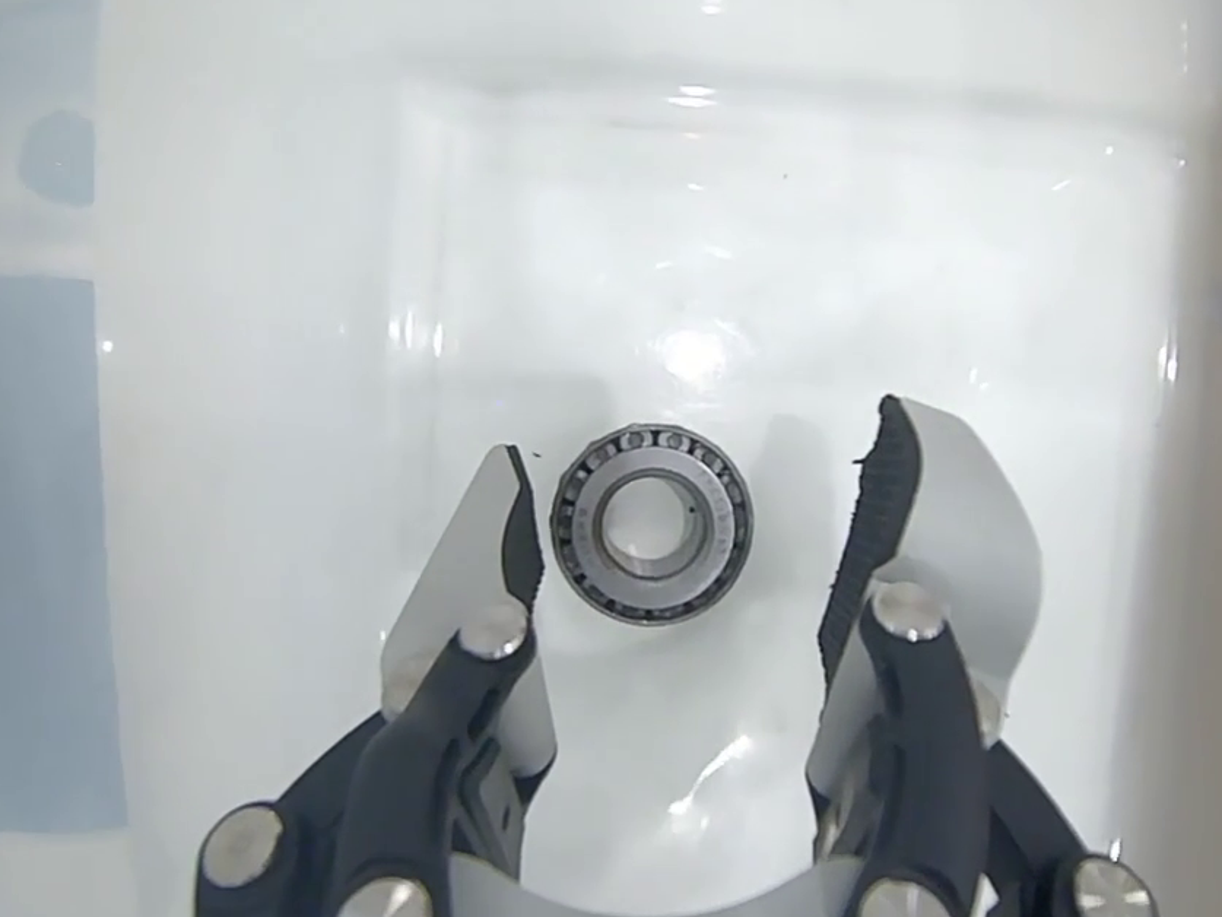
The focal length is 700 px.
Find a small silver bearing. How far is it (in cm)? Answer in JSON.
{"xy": [651, 516], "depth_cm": 13.8}
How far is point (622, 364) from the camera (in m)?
0.14
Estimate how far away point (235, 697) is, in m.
0.14
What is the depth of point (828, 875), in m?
0.06
